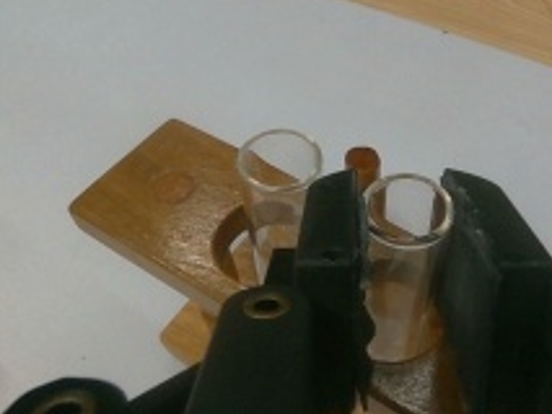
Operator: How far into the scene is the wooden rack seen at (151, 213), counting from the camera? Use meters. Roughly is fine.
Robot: The depth is 0.13 meters.
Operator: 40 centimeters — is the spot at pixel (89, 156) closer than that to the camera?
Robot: yes
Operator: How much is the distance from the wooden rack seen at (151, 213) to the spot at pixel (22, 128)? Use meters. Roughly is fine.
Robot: I'd say 0.19 meters.
